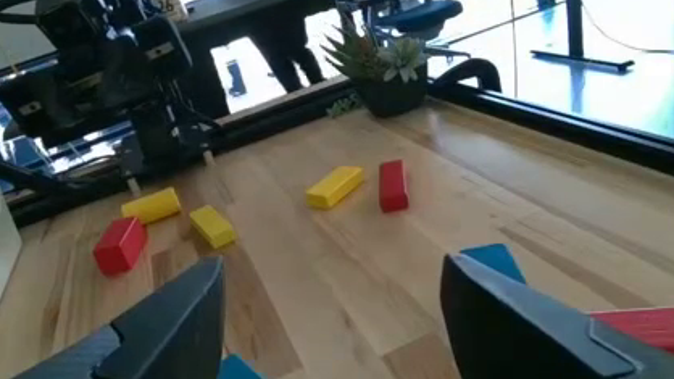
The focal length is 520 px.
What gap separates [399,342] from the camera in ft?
1.094

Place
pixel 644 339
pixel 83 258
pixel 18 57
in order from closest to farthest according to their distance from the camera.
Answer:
pixel 644 339 → pixel 83 258 → pixel 18 57

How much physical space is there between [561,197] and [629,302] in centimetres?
13.1

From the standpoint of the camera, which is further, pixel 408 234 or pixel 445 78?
pixel 445 78

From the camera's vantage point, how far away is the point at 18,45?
2.648 metres

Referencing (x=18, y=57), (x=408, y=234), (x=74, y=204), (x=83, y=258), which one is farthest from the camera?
(x=18, y=57)

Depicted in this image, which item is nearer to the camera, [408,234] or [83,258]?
[408,234]

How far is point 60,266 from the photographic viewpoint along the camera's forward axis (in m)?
0.530

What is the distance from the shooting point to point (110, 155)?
0.716m

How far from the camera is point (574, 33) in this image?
10.667 ft

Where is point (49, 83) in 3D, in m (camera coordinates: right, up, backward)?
(-0.286, 0.106, -0.494)

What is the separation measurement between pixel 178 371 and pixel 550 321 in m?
0.053

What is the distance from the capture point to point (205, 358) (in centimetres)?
8.6

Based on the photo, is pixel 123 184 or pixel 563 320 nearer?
pixel 563 320

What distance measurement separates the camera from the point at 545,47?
139.73 inches

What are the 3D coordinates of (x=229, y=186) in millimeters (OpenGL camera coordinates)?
(-128, 4, -617)

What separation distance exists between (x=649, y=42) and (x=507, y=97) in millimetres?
3082

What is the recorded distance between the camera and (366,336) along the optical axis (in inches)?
13.58

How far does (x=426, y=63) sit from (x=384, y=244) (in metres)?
0.312

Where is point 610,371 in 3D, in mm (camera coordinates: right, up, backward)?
(32, -21, -64)

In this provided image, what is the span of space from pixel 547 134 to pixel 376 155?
177 millimetres

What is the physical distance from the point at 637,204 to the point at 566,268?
3.76 inches

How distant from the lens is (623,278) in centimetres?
34.3
